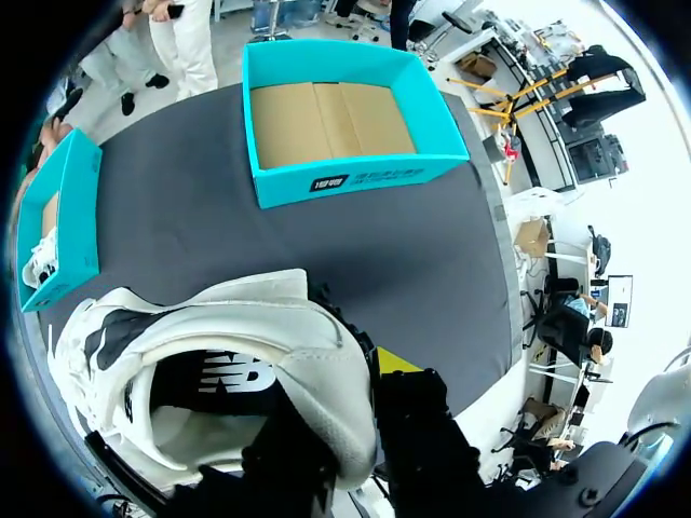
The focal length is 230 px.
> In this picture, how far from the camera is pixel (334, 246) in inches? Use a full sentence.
The distance between the lens and pixel (334, 246) is 15.9 inches.
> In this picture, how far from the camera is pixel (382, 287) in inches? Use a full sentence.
The distance between the lens and pixel (382, 287) is 17.3 inches.
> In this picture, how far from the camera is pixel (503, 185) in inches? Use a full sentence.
The distance between the lens and pixel (503, 185) is 71.3 inches.
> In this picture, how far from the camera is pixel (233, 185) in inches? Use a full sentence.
The distance between the lens and pixel (233, 185) is 13.3 inches.
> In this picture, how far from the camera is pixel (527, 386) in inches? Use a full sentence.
The distance between the lens and pixel (527, 386) is 80.9 inches.
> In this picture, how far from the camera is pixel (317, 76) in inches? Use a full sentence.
The distance between the lens and pixel (317, 76) is 14.4 inches.
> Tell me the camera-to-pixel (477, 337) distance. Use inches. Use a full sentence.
The camera sees pixel (477, 337) at a depth of 21.5 inches.
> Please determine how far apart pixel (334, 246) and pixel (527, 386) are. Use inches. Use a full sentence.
The vector from pixel (334, 246) to pixel (527, 386) has a length of 125.4 inches.
